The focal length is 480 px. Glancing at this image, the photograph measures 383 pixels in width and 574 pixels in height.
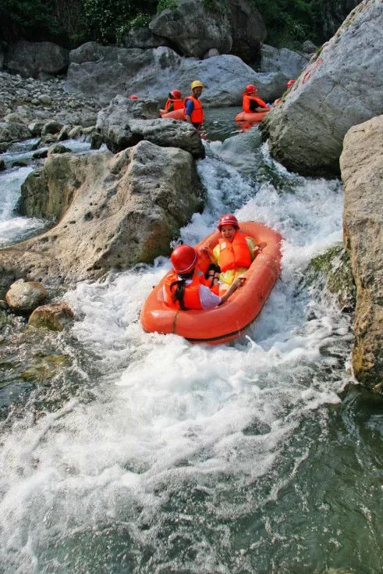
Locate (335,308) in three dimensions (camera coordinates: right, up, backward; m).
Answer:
(1.56, -0.23, -5.15)

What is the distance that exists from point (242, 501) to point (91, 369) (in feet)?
6.84

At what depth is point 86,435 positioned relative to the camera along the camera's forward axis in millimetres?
3809

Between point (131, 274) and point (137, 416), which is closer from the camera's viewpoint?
point (137, 416)

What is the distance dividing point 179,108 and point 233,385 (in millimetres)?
9570

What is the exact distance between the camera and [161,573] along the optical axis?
2749 millimetres

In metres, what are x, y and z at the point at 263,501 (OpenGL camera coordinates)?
(0.46, -1.39, -3.09)

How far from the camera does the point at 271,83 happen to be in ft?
56.0

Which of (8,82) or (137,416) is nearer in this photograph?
(137,416)

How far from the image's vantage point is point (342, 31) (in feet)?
24.6

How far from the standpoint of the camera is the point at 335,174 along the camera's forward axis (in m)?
7.69

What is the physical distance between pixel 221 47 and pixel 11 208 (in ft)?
43.2

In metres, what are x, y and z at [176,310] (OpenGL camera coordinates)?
(-0.16, -0.25, -5.01)

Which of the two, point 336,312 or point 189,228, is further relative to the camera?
point 189,228

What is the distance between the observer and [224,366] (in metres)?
4.49

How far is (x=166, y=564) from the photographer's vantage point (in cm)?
279

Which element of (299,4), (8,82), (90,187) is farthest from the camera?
(299,4)

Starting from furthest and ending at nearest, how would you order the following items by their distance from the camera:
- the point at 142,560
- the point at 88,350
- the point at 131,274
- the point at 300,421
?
1. the point at 131,274
2. the point at 88,350
3. the point at 300,421
4. the point at 142,560

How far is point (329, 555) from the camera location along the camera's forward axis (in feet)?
8.85

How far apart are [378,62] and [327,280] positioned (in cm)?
364

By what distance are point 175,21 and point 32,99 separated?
6.24 meters

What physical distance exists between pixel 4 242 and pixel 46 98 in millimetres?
10446

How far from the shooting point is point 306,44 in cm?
2245
